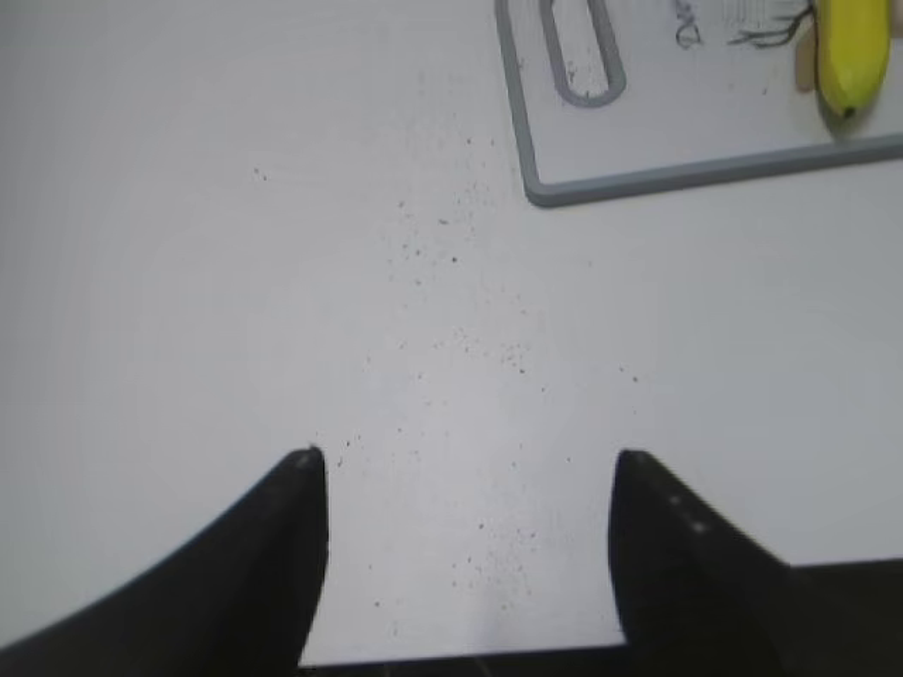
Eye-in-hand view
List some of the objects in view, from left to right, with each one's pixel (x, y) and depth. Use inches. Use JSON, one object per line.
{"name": "white cutting board", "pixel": [711, 100], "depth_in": 15.5}
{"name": "yellow banana", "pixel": [854, 35], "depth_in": 14.4}

